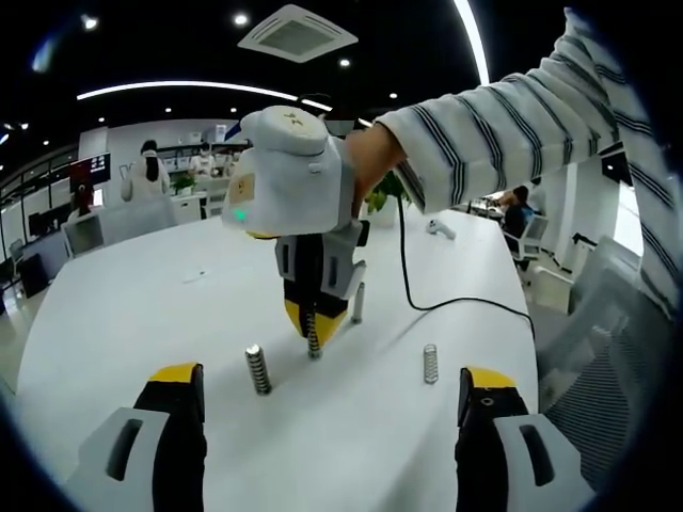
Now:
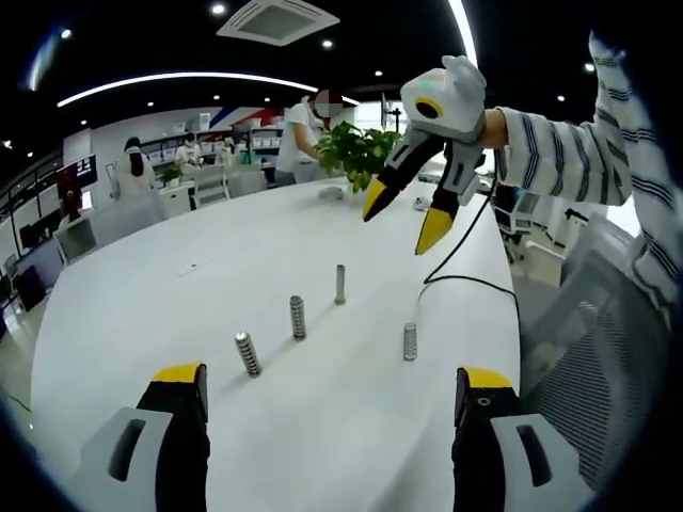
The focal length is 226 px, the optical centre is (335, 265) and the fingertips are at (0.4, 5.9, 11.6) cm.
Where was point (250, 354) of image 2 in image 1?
[261, 370]
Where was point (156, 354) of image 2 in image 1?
[155, 358]
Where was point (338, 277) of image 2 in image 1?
[358, 295]
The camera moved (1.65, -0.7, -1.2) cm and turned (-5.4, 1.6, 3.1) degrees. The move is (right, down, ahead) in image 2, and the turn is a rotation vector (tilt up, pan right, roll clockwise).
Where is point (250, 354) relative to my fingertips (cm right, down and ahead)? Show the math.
Match in image 1: (261, 370)
Lens distortion: too large to triangulate
Estimated depth: about 19.1 cm
Right of the camera: about -8.1 cm
Down from the camera: about 8.4 cm
Offset = (right, down, depth) - fingertips = (-8.1, 8.4, 19.1) - (0.4, 5.9, 11.6) = (-8.5, 2.5, 7.5) cm
Between the fingers? no
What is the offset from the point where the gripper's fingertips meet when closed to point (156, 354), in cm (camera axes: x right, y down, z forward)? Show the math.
Match in image 1: (155, 358)
Lens distortion: too large to triangulate
Estimated depth: about 20.6 cm
Right of the camera: about -23.2 cm
Down from the camera: about 11.5 cm
Offset = (right, down, depth) - fingertips = (-23.2, 11.5, 20.6) - (0.4, 5.9, 11.6) = (-23.6, 5.6, 9.0) cm
Between the fingers? no
